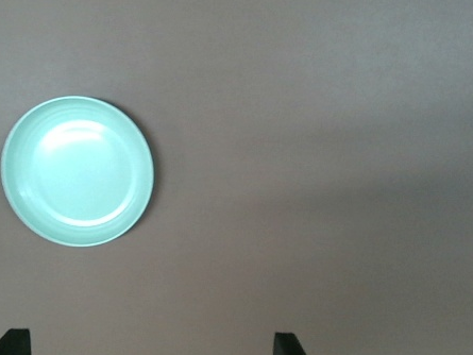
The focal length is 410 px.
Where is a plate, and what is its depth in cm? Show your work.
Position in the image: (77, 166)
Edges: (1, 171), (153, 171)
Apparent size = 153 − 1 = 152 px
Actual size ≈ 20.0 cm
Distance from the camera = focal length × actual size ÷ apparent size = 410 × 20.0 ÷ 152 = 53.9 cm
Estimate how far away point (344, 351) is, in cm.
61.1
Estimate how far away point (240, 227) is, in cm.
57.4
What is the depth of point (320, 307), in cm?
59.7
